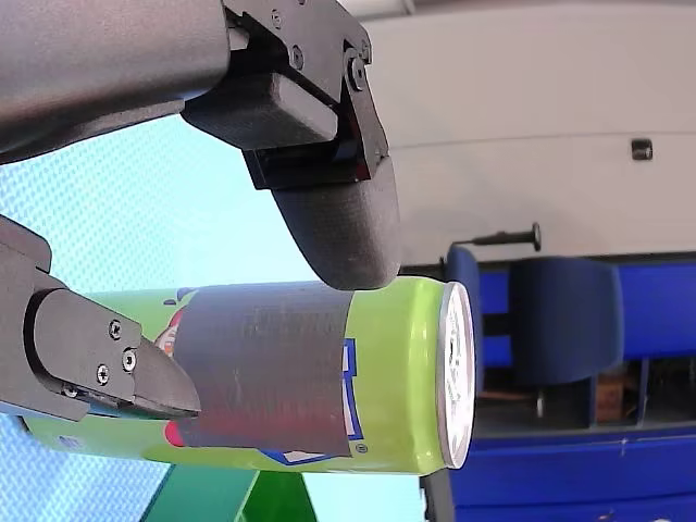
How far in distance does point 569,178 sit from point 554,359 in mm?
638

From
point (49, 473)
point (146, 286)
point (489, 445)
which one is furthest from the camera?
point (489, 445)

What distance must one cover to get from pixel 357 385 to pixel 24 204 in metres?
0.132

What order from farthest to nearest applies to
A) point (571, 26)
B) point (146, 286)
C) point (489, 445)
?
point (489, 445) > point (571, 26) > point (146, 286)

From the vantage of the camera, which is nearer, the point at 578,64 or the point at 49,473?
the point at 49,473

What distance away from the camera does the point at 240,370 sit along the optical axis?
192 mm

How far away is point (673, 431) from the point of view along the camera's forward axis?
2.633m

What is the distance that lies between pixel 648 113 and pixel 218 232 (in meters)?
2.267

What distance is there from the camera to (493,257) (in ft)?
8.672

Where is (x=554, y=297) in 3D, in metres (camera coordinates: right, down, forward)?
(0.862, -0.003, 2.316)

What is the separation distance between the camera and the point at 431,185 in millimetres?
2582

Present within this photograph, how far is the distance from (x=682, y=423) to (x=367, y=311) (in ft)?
10.376

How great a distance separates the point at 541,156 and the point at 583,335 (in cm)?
63.8

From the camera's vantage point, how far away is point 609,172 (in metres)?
2.326

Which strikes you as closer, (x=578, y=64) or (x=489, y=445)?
(x=578, y=64)

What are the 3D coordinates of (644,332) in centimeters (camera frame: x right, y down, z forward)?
(137.7, 13.4, 258.2)

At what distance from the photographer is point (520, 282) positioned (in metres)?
2.392

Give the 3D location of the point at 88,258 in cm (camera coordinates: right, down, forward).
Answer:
(-7.9, -1.5, 27.2)

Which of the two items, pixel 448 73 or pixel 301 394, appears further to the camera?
pixel 448 73

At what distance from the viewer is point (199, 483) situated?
30.6cm

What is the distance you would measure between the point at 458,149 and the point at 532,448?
120.8 cm

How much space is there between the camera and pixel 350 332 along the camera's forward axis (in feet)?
0.608

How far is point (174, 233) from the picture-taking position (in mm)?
335
